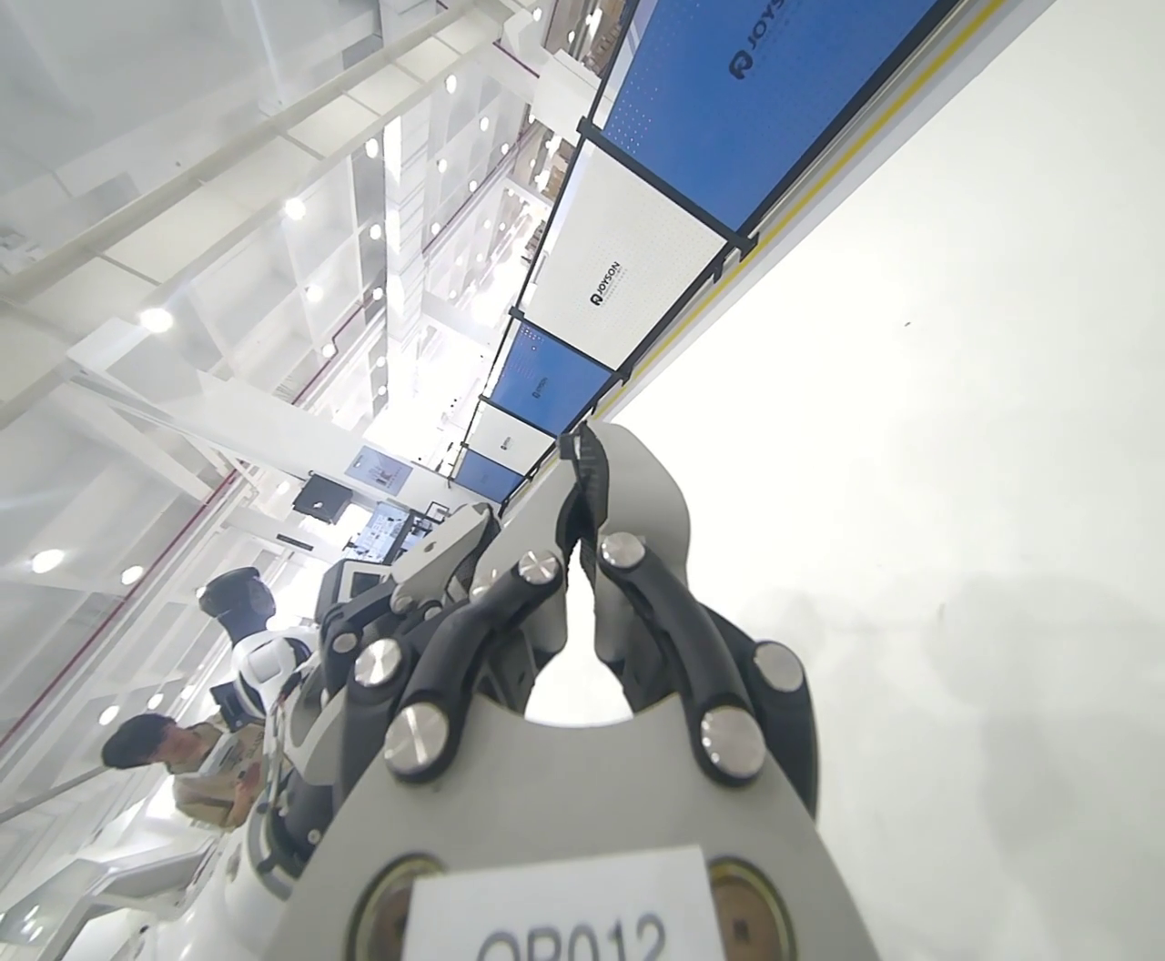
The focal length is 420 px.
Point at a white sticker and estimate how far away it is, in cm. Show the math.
Location: (556, 895)
Opposite edges: (410, 903), (713, 903)
Span in pixels = 713 - 410 = 303 px
Physical span: about 3.5 cm
Depth = focal length * physical span / span in pixels = 420 * 3.5 / 303 = 4.9 cm
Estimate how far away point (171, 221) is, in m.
3.290
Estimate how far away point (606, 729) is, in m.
0.063
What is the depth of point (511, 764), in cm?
5.9
